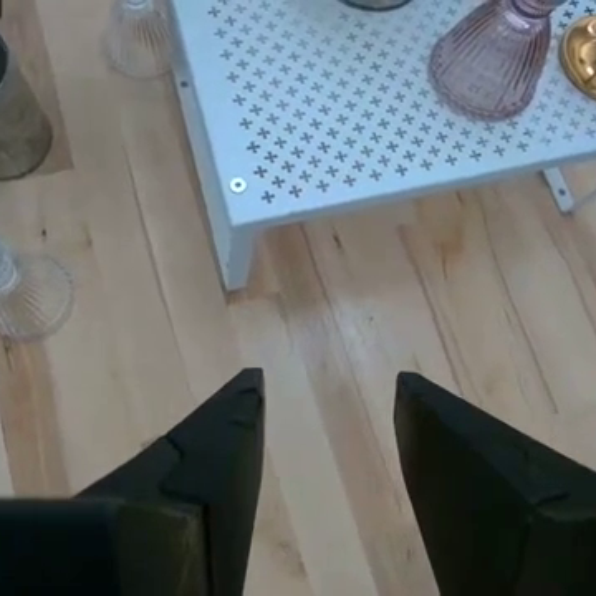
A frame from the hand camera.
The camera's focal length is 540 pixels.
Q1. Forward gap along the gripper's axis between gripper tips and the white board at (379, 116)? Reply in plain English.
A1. Approximately 243 millimetres.

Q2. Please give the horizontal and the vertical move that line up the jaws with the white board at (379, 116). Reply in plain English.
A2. Just 48 millimetres right and 45 millimetres up.

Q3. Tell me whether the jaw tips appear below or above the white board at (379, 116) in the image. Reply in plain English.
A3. In the image, the jaw tips are below the white board at (379, 116).

